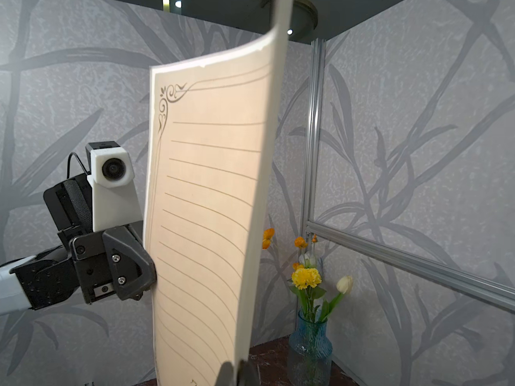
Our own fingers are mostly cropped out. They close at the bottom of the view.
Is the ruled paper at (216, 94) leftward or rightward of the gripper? My answer: left.
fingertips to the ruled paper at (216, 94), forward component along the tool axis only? The ruled paper at (216, 94) is 80 mm ahead.
